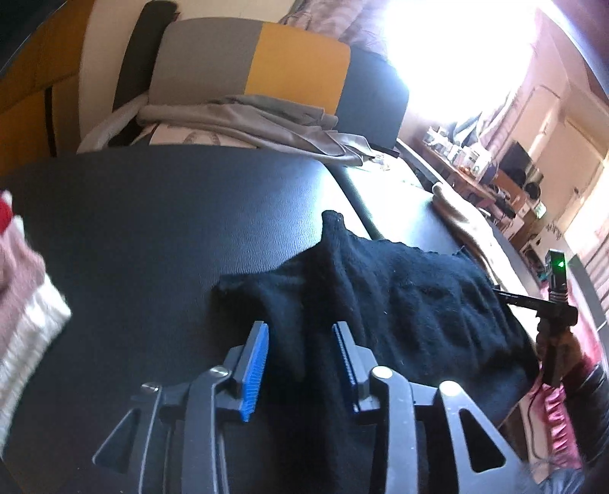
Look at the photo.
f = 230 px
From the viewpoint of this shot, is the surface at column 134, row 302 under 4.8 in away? no
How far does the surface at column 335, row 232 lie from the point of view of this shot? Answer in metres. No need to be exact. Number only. 0.21
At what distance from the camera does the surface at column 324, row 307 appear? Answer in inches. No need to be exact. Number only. 7
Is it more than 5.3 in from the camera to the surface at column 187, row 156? yes
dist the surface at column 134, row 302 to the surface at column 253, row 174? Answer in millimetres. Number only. 261
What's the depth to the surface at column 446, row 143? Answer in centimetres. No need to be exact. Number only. 117
